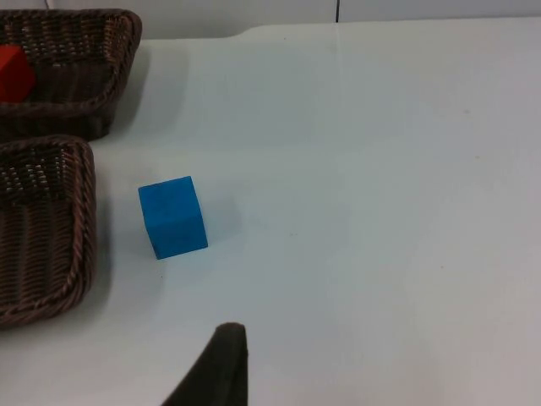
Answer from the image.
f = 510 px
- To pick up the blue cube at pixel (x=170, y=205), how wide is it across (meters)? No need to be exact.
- 0.05 meters
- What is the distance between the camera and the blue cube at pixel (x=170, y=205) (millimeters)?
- 451 millimeters
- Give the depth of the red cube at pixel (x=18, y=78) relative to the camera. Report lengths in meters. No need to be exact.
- 0.58 meters
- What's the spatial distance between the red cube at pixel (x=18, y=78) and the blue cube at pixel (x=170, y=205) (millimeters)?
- 277 millimeters
